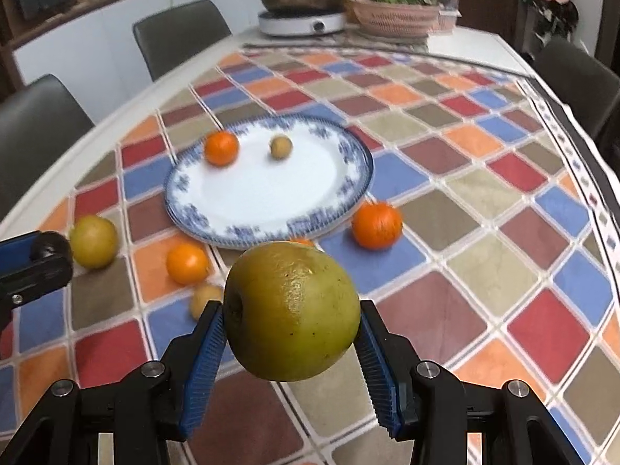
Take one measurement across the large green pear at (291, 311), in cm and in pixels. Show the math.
Actual size ≈ 4.4 cm
Opposite edges: (223, 311), (360, 311)
Size in pixels = 360 - 223 = 137 px
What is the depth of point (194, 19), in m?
0.88
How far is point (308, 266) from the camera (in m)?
0.10
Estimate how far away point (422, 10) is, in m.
0.57
